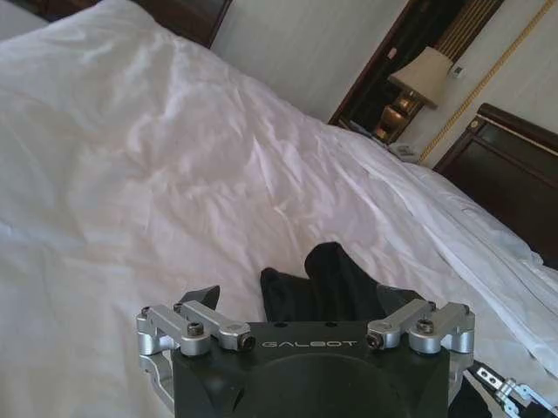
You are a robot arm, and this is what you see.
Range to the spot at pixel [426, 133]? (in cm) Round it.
263 cm
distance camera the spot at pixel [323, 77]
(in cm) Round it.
364 cm
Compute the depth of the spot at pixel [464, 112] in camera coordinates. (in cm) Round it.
239 cm
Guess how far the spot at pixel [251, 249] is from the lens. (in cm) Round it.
45 cm
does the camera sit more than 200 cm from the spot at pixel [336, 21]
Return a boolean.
true
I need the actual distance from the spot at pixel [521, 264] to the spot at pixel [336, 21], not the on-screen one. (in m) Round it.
3.09 m
